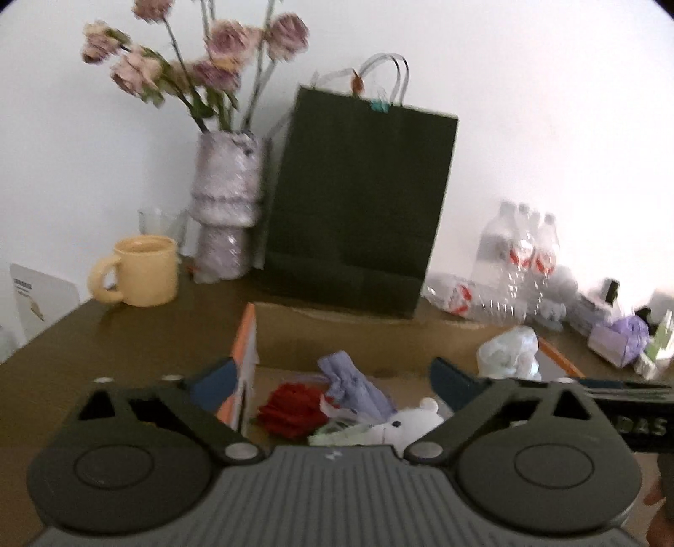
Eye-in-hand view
* **object width the dark paper bag:** 10 in
* **camera-to-purple cloth at [352, 390] distance:** 10 in
